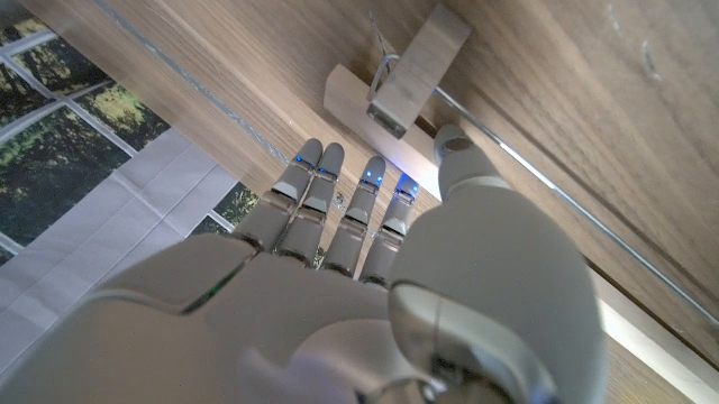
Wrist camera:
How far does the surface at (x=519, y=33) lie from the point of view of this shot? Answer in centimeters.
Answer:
Approx. 9.2 centimetres.
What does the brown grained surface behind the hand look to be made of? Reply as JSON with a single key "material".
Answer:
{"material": "wood"}
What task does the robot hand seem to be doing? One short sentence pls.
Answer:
It seems to be reaching for or gripping a small block at a wooden surface.
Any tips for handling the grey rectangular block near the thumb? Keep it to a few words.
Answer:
Grip its sides gently, avoid snagging the cord.
